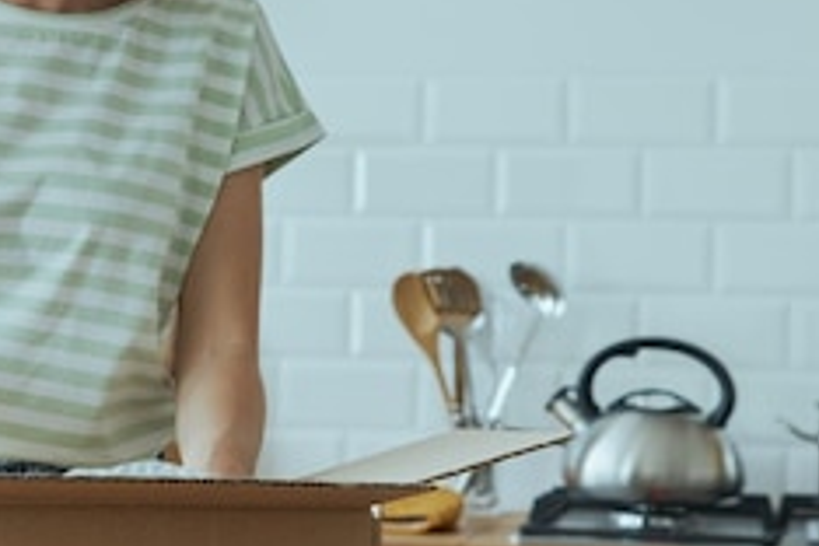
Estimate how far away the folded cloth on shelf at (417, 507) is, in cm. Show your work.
Opposite edges: (379, 512), (464, 508)
Real span across the view ≈ 10.8 cm
Apparent span = √((464 − 379)² + (512 − 508)²) = 85 px
Focal length ≈ 2480 px
Depth = focal length × real span / apparent span = 2480 × 10.8 / 85 = 315.1 cm
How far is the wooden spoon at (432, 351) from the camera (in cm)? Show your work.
Opposite edges: (400, 273), (454, 422)
Real span across the view ≈ 22.6 cm
Apparent span = √((454 − 400)² + (422 − 273)²) = 158 px
Depth = focal length × real span / apparent span = 2480 × 22.6 / 158 = 354.7 cm
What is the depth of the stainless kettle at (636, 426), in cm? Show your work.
Opposite edges: (549, 406), (735, 406)
Real span across the view ≈ 23.8 cm
Apparent span = 735 − 549 = 186 px
Depth = focal length × real span / apparent span = 2480 × 23.8 / 186 = 317.3 cm
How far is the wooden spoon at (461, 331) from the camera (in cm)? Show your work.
Opposite edges: (450, 266), (479, 425)
Real span across the view ≈ 22.9 cm
Apparent span = √((479 − 450)² + (425 − 266)²) = 162 px
Depth = focal length × real span / apparent span = 2480 × 22.9 / 162 = 350.6 cm
